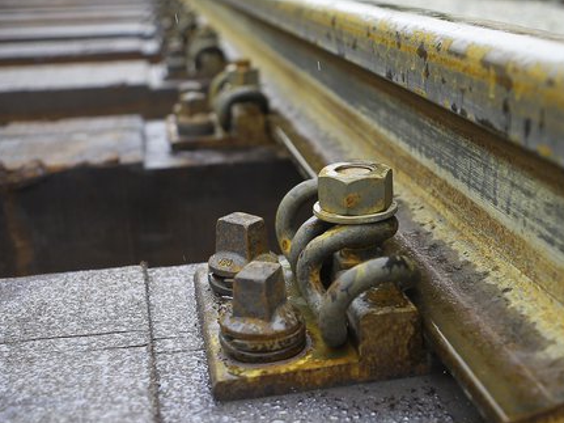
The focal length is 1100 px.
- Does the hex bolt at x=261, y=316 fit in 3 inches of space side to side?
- Yes.
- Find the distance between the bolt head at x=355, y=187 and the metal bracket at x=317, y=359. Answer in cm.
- 8.7 centimetres.
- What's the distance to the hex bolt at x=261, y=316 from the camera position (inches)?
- 21.0 inches.
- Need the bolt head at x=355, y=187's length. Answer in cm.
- 3.7 centimetres.
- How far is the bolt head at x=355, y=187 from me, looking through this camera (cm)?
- 54.5 centimetres.
